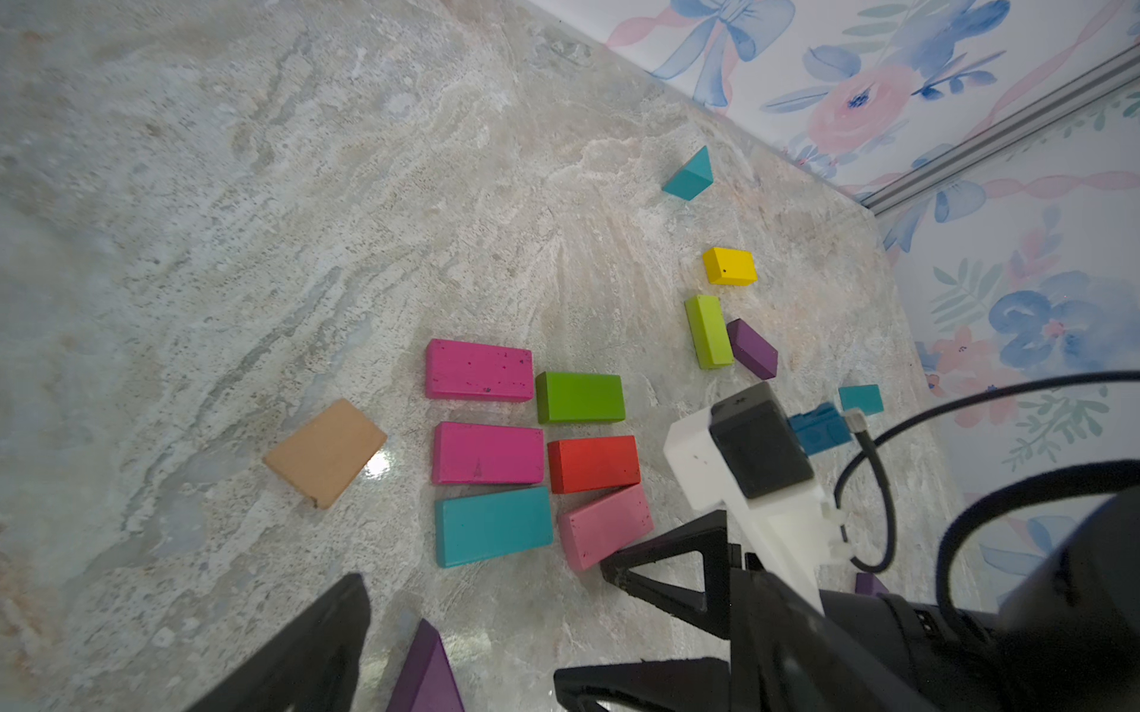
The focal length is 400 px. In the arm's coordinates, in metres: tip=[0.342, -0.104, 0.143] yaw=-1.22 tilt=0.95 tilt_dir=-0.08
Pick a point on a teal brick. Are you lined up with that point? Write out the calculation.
Teal brick: at (488, 525)
Going straight down, the gripper lands at: (435, 555)
Gap right in the image ≈ 0.025 m
Gap up in the image ≈ 0.013 m
Image right, in the arm's axes = (cos(yaw), sin(yaw)) = (cos(-1.22), sin(-1.22)) = (0.344, -0.939)
Image up, in the arm's axes = (-sin(yaw), cos(yaw)) = (0.939, 0.344)
Move = gap right × image right + gap up × image up = 0.025 × (0.344, -0.939) + 0.013 × (0.939, 0.344) = (0.021, -0.019) m
New position = tip + move = (0.342, -0.104) + (0.021, -0.019) = (0.363, -0.123) m
Length of the move = √(0.021² + (-0.019)²) = 0.028 m
Lined up (within 0.02 m)? 0.028 ≥ 0.02, so no
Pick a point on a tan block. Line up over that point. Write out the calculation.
Tan block: at (322, 455)
Going straight down, the gripper lands at: (435, 555)
Gap right in the image ≈ -0.055 m
Gap up in the image ≈ 0.038 m
Image right, in the arm's axes = (cos(yaw), sin(yaw)) = (cos(-1.22), sin(-1.22)) = (0.344, -0.939)
Image up, in the arm's axes = (-sin(yaw), cos(yaw)) = (0.939, 0.344)
Move = gap right × image right + gap up × image up = -0.055 × (0.344, -0.939) + 0.038 × (0.939, 0.344) = (0.017, 0.065) m
New position = tip + move = (0.342, -0.104) + (0.017, 0.065) = (0.359, -0.039) m
Length of the move = √(0.017² + 0.065²) = 0.067 m
Lined up before the move (within 0.02 m)? 0.067 ≥ 0.02, so no
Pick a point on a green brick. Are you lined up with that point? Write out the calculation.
Green brick: at (576, 396)
Going straight down, the gripper lands at: (435, 555)
Gap right in the image ≈ 0.077 m
Gap up in the image ≈ 0.083 m
Image right, in the arm's axes = (cos(yaw), sin(yaw)) = (cos(-1.22), sin(-1.22)) = (0.344, -0.939)
Image up, in the arm's axes = (-sin(yaw), cos(yaw)) = (0.939, 0.344)
Move = gap right × image right + gap up × image up = 0.077 × (0.344, -0.939) + 0.083 × (0.939, 0.344) = (0.104, -0.044) m
New position = tip + move = (0.342, -0.104) + (0.104, -0.044) = (0.446, -0.148) m
Length of the move = √(0.104² + (-0.044)²) = 0.113 m
Lined up (within 0.02 m)? 0.113 ≥ 0.02, so no
